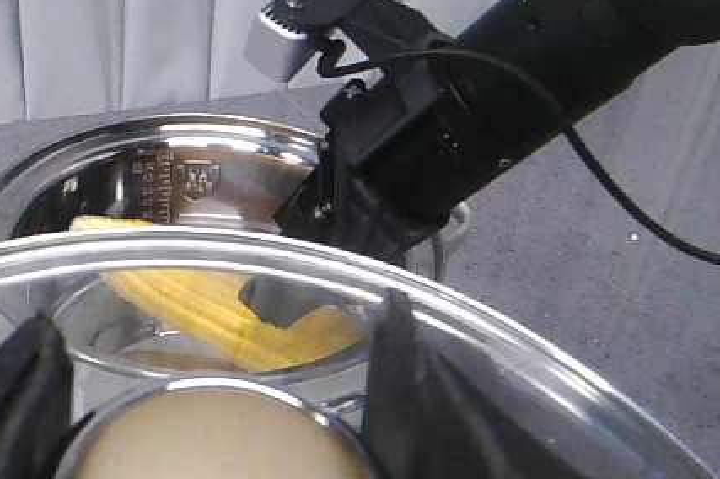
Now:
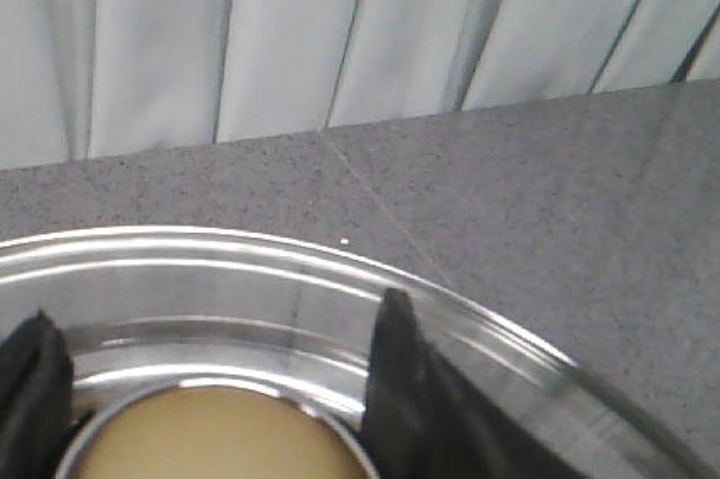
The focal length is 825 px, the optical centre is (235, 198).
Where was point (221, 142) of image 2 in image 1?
[213, 97]
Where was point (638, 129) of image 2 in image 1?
hidden
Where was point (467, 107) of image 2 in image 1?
hidden
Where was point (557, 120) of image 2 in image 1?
hidden
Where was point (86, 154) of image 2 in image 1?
[120, 105]
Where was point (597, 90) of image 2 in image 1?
hidden
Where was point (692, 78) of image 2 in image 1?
hidden
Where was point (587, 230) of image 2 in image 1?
hidden
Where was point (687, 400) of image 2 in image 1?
[518, 218]
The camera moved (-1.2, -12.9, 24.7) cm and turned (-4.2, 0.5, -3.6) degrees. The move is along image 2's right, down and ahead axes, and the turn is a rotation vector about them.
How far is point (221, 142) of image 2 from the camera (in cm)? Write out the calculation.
In image 1: (213, 97)
Lens distortion: small
Corrected for the turn = (213, 97) rotated by (4.2, -0.5, 3.6) degrees = (214, 34)
Parallax in y = 34 - 142 = -108 px
Pixels from centre = 34 - 198 = -164 px
Depth = (focal length × move down - pixels from centre × move ahead) / parallax = (825 × (-12.9) - (-164) × 24.7) / (-108) = (-10642.5 - (-4050.8)) / (-108) = -6591.7 / (-108) = 61.0 cm
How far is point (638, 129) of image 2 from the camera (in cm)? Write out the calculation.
In image 1: hidden, so can't triangulate
Estimated depth ≈ 69.1 cm
